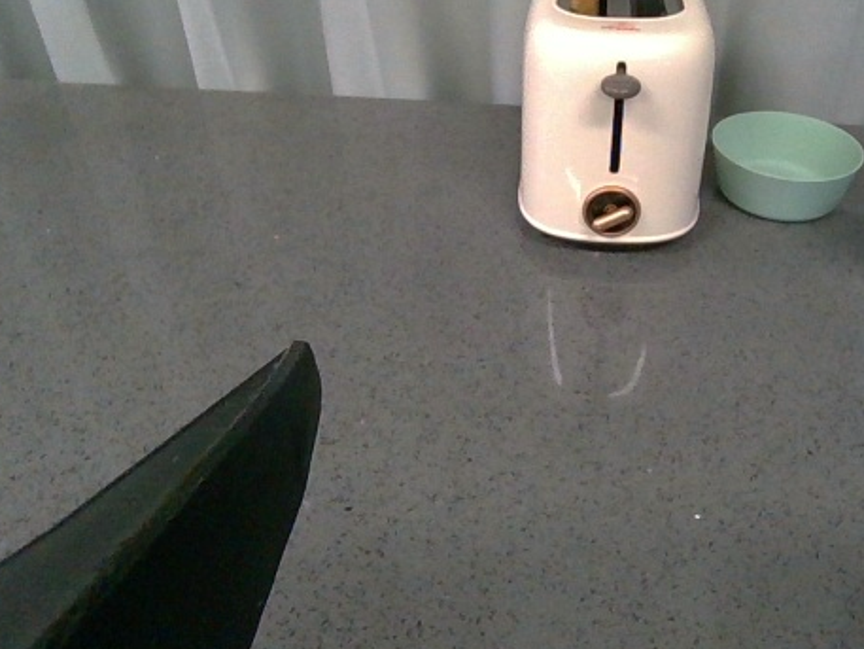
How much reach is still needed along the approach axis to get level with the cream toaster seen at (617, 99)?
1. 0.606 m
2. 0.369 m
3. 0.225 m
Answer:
2
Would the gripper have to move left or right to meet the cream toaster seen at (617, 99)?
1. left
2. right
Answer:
2
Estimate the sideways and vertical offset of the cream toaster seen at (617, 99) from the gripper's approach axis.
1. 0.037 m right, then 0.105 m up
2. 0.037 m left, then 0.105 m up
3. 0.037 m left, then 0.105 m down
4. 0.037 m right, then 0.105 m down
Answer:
4
